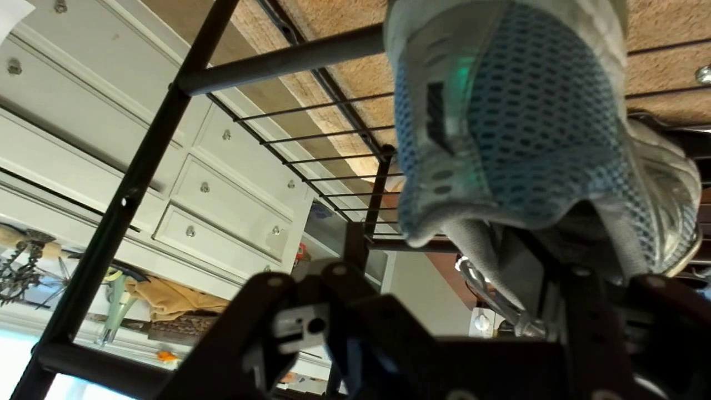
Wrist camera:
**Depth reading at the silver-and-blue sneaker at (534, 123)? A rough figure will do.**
122mm

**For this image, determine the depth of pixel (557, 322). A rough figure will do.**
105mm

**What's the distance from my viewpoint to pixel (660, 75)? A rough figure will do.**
346mm

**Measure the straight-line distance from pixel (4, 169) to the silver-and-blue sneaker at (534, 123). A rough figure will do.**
1451mm

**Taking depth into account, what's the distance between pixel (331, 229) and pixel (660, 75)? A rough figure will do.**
2162mm

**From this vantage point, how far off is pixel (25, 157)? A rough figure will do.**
1157mm

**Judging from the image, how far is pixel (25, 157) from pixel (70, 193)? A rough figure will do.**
150mm

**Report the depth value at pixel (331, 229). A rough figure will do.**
2449mm

